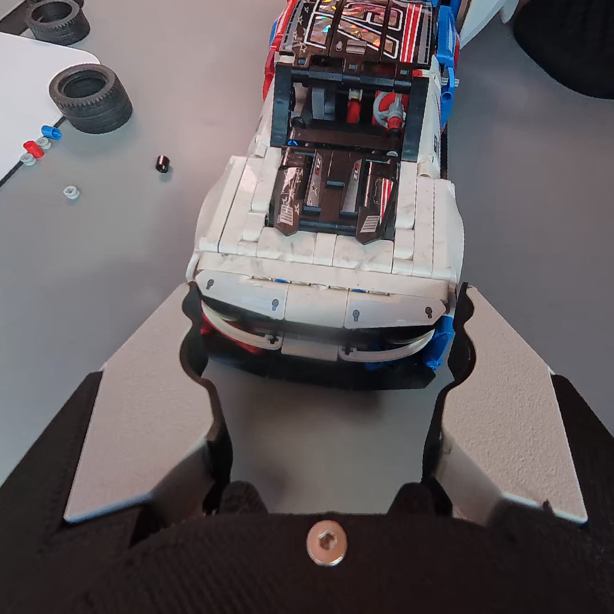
Which is the far one, the surface at x=523, y=415 or the surface at x=465, y=288?
surface at x=465, y=288
Along the viewing direction, how far away is the surface at x=48, y=531, in centimeters? Number only.
5.7
The surface at x=221, y=489 is it farther from camera than the surface at x=400, y=97? Reply YES or NO.
NO.
Kindly provide the distance between the surface at x=523, y=415 and the surface at x=427, y=163. Measure in centimeters. Number only.
12.7
whats closer to the camera the surface at x=103, y=488 or the surface at x=427, y=163
surface at x=103, y=488
What distance separates the surface at x=221, y=489 from the surface at x=48, y=531, in centimeters? Number only.
9.7
